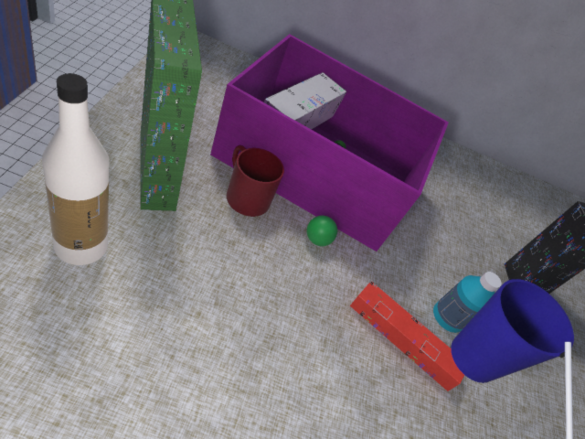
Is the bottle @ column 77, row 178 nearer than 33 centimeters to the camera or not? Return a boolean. False
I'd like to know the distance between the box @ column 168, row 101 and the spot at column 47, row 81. 160.0 centimeters.
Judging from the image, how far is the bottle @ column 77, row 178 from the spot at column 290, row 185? 41.4 centimeters.
